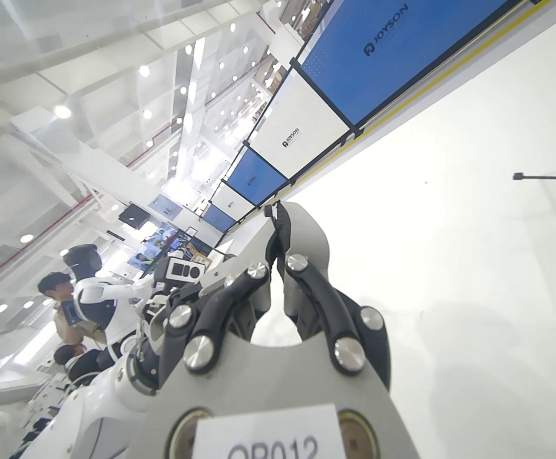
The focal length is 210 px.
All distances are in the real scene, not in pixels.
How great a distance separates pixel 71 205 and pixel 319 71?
7.145m

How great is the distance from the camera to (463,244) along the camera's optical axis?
18.7cm

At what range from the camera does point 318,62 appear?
6.571ft

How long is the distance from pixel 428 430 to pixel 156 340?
0.237 metres

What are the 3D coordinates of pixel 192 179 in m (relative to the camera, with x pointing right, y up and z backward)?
(-2.883, 1.296, -6.372)

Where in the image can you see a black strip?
[268, 211]

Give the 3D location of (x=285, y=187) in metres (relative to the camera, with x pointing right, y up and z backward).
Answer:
(0.095, 0.583, -3.569)

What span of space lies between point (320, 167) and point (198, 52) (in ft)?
19.232

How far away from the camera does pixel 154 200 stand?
5038 mm

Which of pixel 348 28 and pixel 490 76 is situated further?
pixel 348 28

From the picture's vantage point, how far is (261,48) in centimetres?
666.5

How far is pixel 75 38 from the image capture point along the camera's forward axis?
402.2 cm

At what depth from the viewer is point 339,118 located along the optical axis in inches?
92.48

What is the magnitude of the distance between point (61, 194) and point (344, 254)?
756.7 cm

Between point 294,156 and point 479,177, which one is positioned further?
point 294,156

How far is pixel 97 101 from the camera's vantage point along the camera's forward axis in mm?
4644

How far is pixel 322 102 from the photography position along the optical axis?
89.37 inches

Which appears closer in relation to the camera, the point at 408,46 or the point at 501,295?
the point at 501,295
